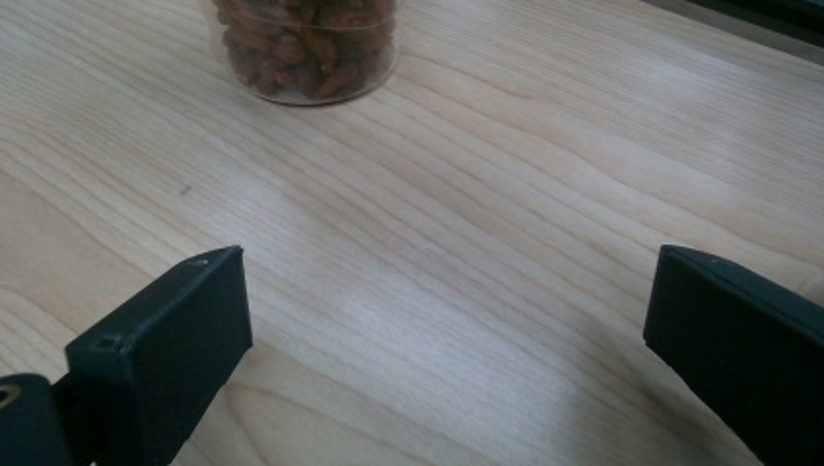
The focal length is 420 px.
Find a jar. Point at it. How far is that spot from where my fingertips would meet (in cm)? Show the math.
Where the fingertips would meet: at (444, 257), depth ~ 11.2 cm
Jar: at (308, 53), depth ~ 12.5 cm
Ahead = object depth - fingertip depth = 12.5 - 11.2 = 1.3 cm
Right of the fingertips ~ -3.9 cm
Down from the fingertips ~ -6.0 cm
Total distance = sqrt(ahead**2 + right**2 + down**2) = sqrt(1.3**2 + (-3.9)**2 + (-6.0)**2) = 7.3 cm
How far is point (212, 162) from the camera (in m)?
0.128
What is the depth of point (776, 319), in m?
0.060
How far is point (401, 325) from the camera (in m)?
0.105
